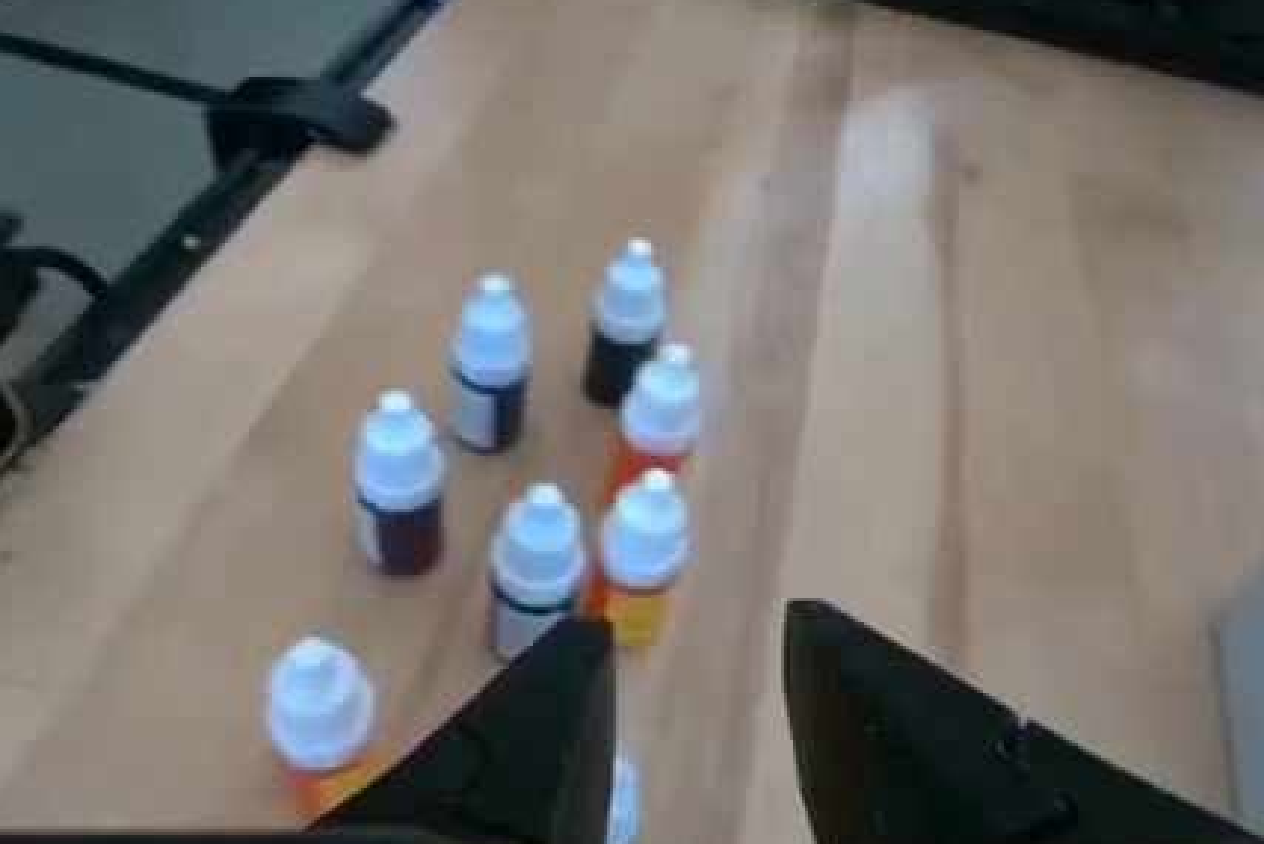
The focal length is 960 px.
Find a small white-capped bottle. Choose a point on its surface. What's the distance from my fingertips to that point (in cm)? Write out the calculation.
Where the fingertips would meet: at (701, 635), depth ≈ 10.9 cm
Small white-capped bottle: at (398, 457), depth ≈ 19.8 cm
Forward = object depth − fingertip depth = 19.8 − 10.9 = 8.9 cm
Right of the fingertips ≈ -5.4 cm
Down from the fingertips ≈ -2.2 cm
Total distance = √(forward² + right² + down²) = √(8.9² + (-5.4)² + (-2.2)²) = 10.6 cm
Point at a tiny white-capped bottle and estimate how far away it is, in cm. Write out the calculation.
Location: (646, 522)
Opposite edges: (598, 544), (680, 570)
Size in the image = √((680 − 598)² + (570 − 544)²) = 86 px
Actual size ≈ 1.8 cm
Depth = focal length × actual size ÷ size in the image = 960 × 1.8 ÷ 86 = 20.1 cm
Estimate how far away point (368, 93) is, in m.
0.36
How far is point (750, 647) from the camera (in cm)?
22.3
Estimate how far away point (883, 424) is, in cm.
27.8
